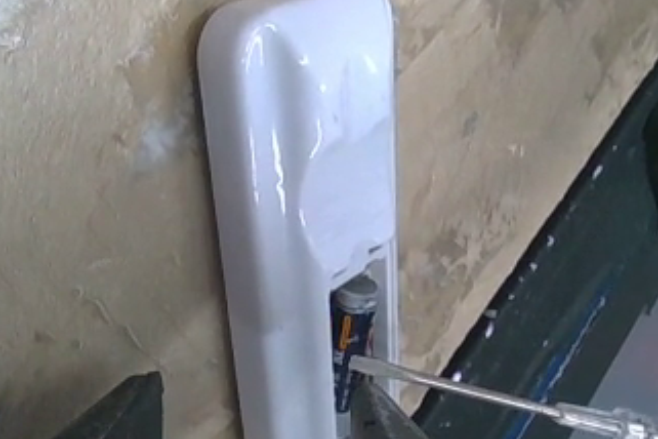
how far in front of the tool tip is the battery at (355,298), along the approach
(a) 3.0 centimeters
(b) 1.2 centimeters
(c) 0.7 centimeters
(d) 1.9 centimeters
(a) 3.0 centimeters
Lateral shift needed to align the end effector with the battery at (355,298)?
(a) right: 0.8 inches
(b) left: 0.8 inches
(a) right: 0.8 inches
